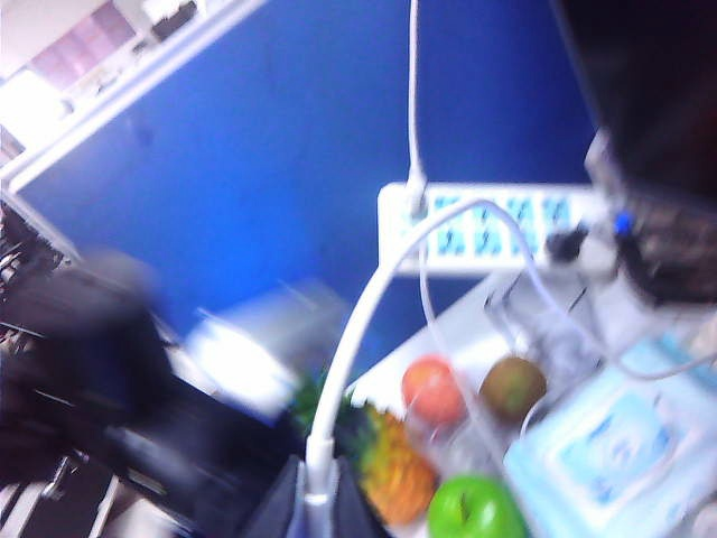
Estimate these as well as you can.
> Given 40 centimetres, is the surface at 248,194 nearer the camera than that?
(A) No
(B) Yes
A
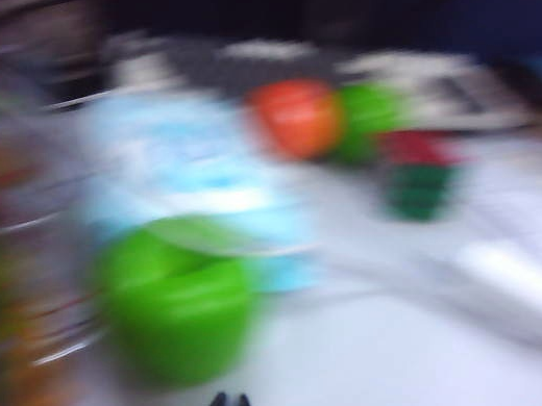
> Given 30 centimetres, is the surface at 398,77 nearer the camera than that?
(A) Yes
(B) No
B
